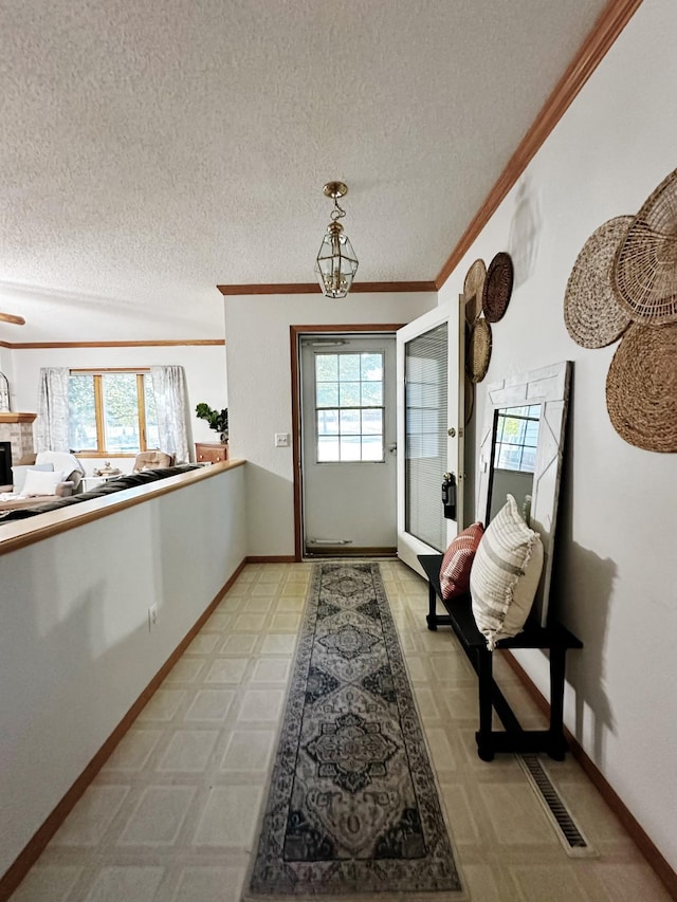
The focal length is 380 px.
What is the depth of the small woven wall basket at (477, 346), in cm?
227.0
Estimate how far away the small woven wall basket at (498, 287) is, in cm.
196.9
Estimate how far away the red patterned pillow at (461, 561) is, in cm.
176.9
